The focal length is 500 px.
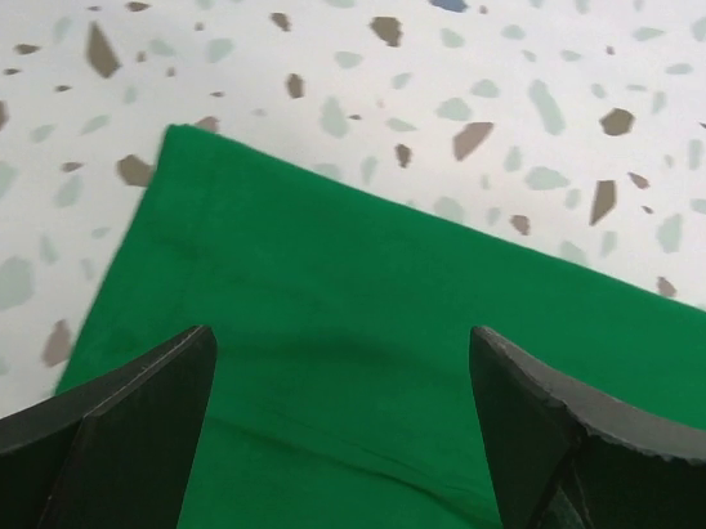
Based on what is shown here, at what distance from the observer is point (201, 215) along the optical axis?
0.777 feet

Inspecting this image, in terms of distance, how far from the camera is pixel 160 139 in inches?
9.71

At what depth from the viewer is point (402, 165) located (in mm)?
248

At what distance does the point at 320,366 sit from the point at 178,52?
0.17m

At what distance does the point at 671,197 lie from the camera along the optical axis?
0.25 meters

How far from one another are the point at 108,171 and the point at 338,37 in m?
0.13

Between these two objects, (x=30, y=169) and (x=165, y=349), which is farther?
(x=30, y=169)

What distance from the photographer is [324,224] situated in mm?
237

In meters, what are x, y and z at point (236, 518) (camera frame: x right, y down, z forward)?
(-0.048, 0.105, 0.210)

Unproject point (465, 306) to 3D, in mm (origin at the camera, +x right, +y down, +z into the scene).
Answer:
(52, 20, 232)

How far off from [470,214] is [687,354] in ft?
0.40

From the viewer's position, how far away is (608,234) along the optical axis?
0.25 meters

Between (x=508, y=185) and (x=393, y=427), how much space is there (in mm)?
129

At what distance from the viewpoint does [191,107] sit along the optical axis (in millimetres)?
250

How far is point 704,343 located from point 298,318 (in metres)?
0.19

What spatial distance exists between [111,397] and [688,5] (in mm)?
339

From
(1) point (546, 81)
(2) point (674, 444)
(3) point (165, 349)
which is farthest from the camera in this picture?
(1) point (546, 81)

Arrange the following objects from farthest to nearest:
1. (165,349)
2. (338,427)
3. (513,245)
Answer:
(513,245)
(338,427)
(165,349)

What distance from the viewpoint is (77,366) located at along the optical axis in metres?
0.22

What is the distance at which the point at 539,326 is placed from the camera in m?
0.23

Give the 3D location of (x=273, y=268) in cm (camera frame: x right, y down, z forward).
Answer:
(-3.6, 0.2, 23.3)

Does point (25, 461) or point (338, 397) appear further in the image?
point (338, 397)

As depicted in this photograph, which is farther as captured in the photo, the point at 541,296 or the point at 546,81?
the point at 546,81
